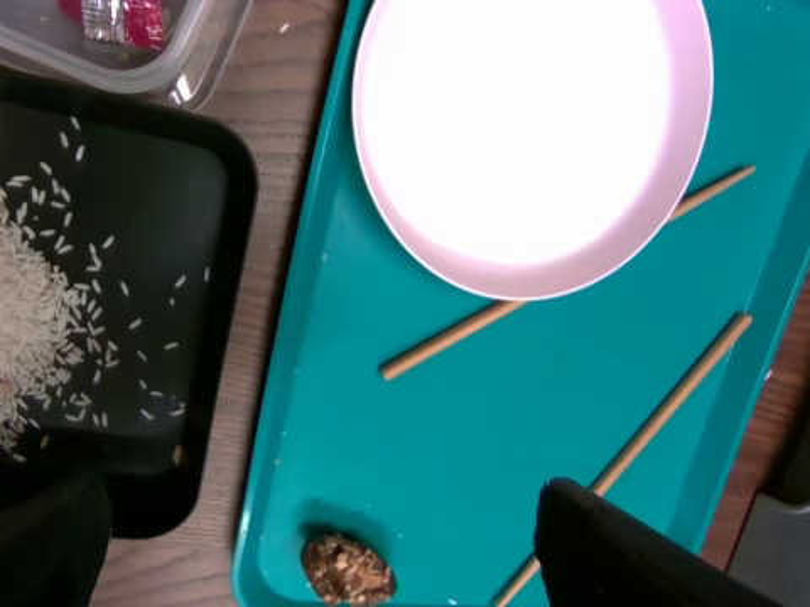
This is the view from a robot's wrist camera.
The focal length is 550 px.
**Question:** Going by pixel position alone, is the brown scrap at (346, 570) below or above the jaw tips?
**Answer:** below

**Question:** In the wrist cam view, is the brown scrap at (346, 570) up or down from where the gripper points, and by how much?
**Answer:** down by 7.2 inches

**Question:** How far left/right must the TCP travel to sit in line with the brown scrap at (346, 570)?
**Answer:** right by 0.5 inches

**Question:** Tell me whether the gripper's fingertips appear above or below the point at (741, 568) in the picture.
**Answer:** above

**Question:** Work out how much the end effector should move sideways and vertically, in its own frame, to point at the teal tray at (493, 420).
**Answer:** right by 3.9 inches and down by 5.0 inches

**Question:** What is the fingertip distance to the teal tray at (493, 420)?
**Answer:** roughly 9.7 inches

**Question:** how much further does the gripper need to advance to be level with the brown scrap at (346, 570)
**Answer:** roughly 5.0 inches

